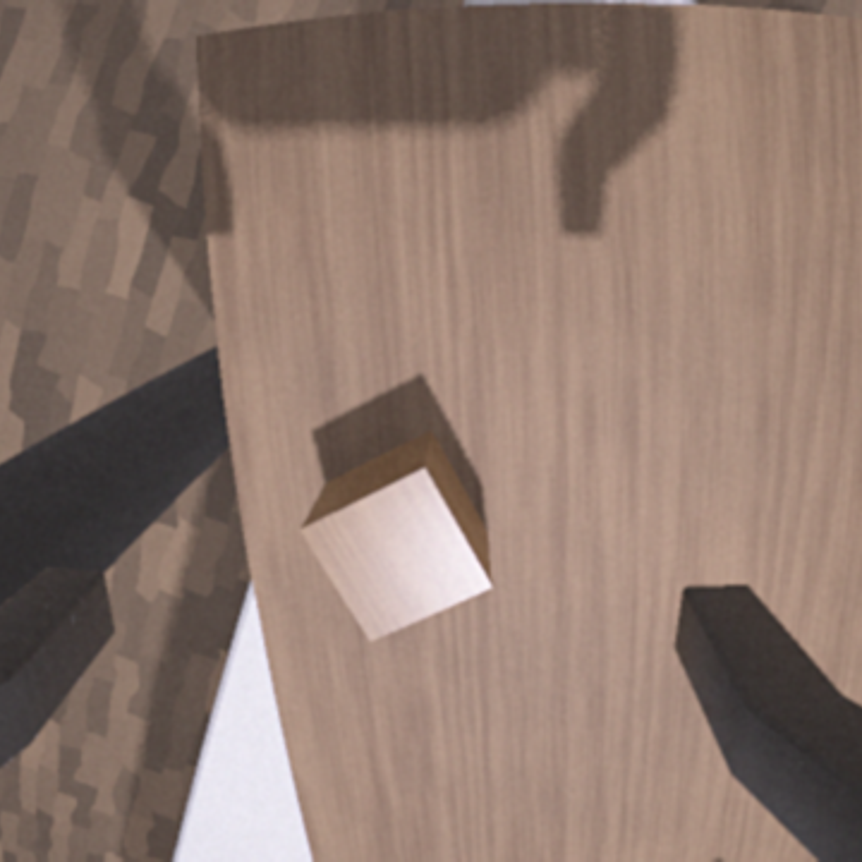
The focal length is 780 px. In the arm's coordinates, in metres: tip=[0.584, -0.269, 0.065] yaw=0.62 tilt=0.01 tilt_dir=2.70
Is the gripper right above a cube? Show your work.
Cube: pixel (401, 537)
Where the gripper would land: (426, 417)
Offset right in the image: about -0.004 m
Offset up in the image: about -0.022 m
Image right, in the arm's axes = (cos(yaw), sin(yaw)) = (cos(0.62), sin(0.62)) = (0.814, 0.581)
Image up, in the arm's axes = (-sin(yaw), cos(yaw)) = (-0.581, 0.814)
Move = offset right * image right + offset up * image up = -0.004 * (0.814, 0.581) + (-0.022) * (-0.581, 0.814) = (0.010, -0.020) m
Target = tip + move = (0.584, -0.269) + (0.010, -0.020) = (0.594, -0.289) m
Length of the move = sqrt(0.010^2 + (-0.020)^2) = 0.022 m
Lined up (within 0.02 m)? 0.022 >= 0.02, so no
